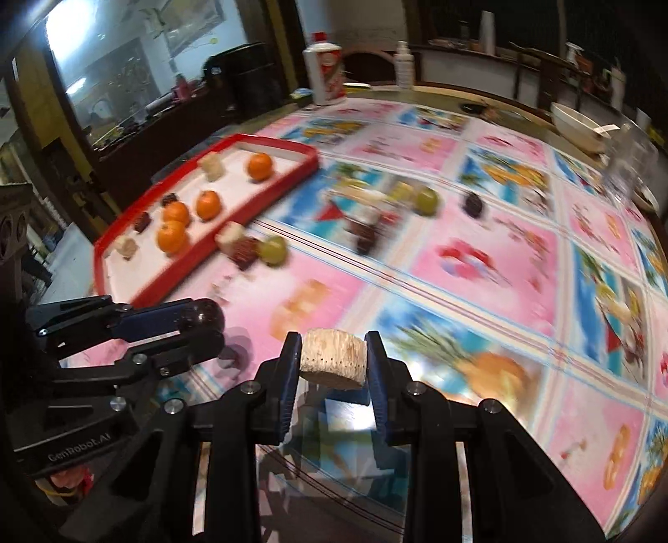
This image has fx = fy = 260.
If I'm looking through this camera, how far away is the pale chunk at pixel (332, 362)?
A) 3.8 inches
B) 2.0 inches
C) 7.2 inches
A)
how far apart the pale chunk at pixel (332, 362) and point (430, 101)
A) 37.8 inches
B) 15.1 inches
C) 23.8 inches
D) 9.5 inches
C)
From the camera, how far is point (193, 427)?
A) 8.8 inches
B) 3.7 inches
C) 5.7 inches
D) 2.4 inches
D)
